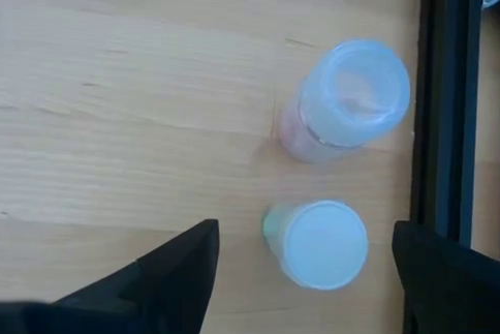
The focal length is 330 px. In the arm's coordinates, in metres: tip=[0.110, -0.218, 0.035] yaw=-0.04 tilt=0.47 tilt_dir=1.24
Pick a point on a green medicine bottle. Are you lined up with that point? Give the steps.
Green medicine bottle: pixel (314, 243)
Going straight down, the gripper lands at: (309, 240)
Error right in the image ≈ -0.002 m
Error up in the image ≈ 0.001 m
Image right, in the arm's axes = (cos(yaw), sin(yaw)) = (cos(-0.04), sin(-0.04)) = (0.999, -0.040)
Image up, in the arm's axes = (-sin(yaw), cos(yaw)) = (0.040, 0.999)
Move = error right × image right + error up × image up = -0.002 × (0.999, -0.040) + 0.001 × (0.040, 0.999) = (-0.002, 0.001) m
New position = tip + move = (0.110, -0.218) + (-0.002, 0.001) = (0.108, -0.217) m
Distance to move = √((-0.002)² + 0.001²) = 0.002 m
Lined up (within 0.02 m)? 0.002 < 0.02, so yes
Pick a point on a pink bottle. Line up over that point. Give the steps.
Pink bottle: pixel (344, 98)
Going straight down, the gripper lands at: (309, 240)
Error right in the image ≈ 0.008 m
Error up in the image ≈ 0.043 m
Image right, in the arm's axes = (cos(yaw), sin(yaw)) = (cos(-0.04), sin(-0.04)) = (0.999, -0.040)
Image up, in the arm's axes = (-sin(yaw), cos(yaw)) = (0.040, 0.999)
Move = error right × image right + error up × image up = 0.008 × (0.999, -0.040) + 0.043 × (0.040, 0.999) = (0.010, 0.043) m
New position = tip + move = (0.110, -0.218) + (0.010, 0.043) = (0.120, -0.175) m
Distance to move = √(0.010² + 0.043²) = 0.044 m
Lined up to begin with (within 0.02 m)? 0.044 ≥ 0.02, so no
